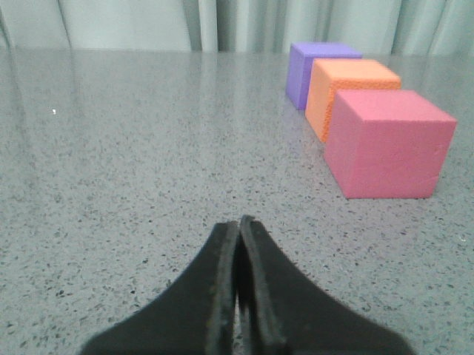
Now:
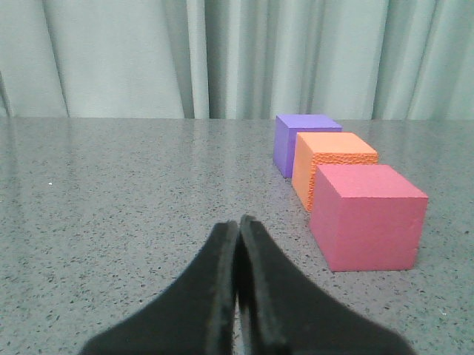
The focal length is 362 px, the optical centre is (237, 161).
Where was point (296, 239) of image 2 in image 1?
[309, 167]
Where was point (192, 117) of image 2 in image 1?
[199, 49]
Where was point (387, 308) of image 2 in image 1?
[404, 233]
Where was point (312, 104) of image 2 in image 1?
[327, 37]
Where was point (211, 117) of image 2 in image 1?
[220, 49]
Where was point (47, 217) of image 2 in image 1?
[52, 141]
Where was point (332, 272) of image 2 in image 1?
[347, 199]
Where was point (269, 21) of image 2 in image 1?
out of view
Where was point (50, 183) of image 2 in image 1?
[54, 110]
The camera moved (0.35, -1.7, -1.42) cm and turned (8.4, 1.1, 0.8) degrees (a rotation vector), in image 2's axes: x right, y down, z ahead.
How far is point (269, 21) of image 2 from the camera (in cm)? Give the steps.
Same point in image 1: out of view, so can't triangulate
Depth: about 63.4 cm
